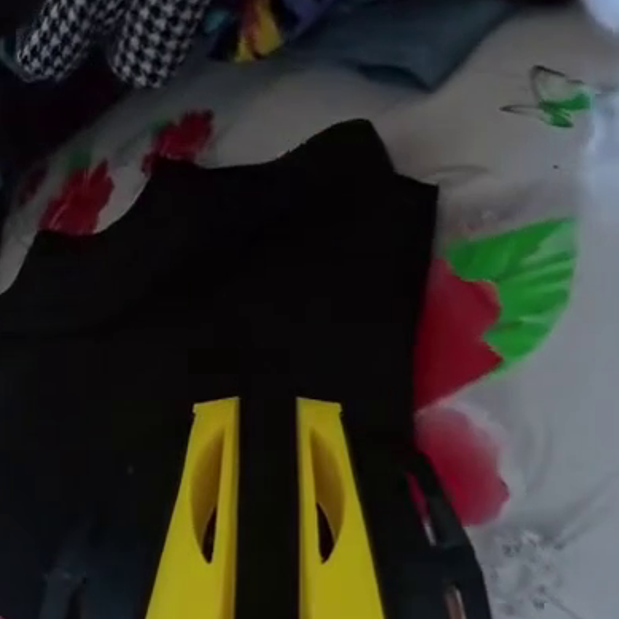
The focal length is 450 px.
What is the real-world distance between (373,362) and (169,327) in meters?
0.14

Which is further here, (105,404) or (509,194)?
(105,404)

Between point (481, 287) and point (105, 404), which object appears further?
point (105, 404)

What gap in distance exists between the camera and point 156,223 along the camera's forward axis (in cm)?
32.7

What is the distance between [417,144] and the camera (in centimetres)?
25.5

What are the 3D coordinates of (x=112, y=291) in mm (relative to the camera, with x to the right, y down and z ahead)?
(-151, -18, 328)

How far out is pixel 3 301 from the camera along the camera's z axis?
0.42 m

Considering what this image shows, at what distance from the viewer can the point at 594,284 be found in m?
0.18

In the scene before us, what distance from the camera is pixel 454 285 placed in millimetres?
213

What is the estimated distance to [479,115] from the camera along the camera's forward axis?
0.24 meters

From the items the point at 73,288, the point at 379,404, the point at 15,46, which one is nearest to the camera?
the point at 379,404

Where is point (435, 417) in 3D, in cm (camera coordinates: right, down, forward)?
(5.6, 4.5, 19.2)

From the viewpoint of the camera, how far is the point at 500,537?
159mm

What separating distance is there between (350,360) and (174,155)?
10.26 inches

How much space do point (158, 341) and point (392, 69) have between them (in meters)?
0.24

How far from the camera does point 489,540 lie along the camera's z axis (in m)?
0.16

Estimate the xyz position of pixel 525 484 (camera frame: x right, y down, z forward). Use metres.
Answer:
(0.090, 0.065, 0.163)

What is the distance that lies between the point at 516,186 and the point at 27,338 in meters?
0.41

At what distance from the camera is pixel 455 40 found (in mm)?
256

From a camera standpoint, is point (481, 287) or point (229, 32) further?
point (229, 32)

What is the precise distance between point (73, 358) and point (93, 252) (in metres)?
0.10

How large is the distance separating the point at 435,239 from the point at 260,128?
17.2 centimetres

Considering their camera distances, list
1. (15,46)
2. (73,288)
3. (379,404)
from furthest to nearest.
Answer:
(73,288) > (15,46) > (379,404)
